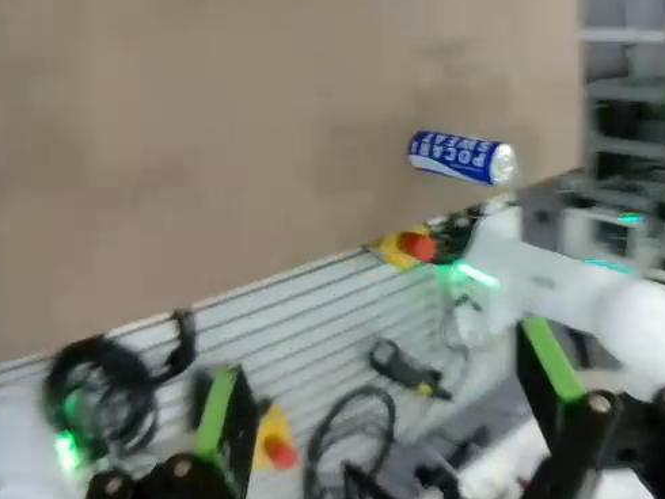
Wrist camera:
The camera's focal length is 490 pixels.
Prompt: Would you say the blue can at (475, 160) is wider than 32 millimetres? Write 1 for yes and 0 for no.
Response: 1

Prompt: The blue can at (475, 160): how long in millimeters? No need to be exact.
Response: In real life, the blue can at (475, 160) is about 136 millimetres long.

